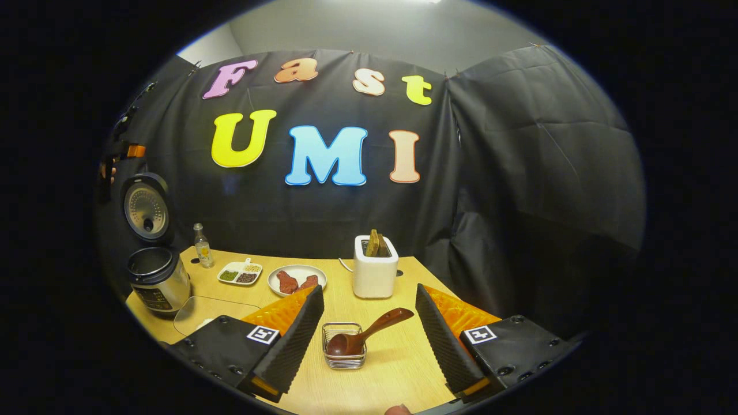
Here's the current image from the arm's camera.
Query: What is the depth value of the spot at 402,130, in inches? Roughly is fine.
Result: 34 in.
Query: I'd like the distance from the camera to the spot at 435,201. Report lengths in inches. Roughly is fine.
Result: 36 in.
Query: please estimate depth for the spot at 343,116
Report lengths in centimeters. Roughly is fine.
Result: 77 cm.
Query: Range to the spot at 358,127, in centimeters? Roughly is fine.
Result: 80 cm.
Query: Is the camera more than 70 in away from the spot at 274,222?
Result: No.
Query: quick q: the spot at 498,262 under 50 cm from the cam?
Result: No.
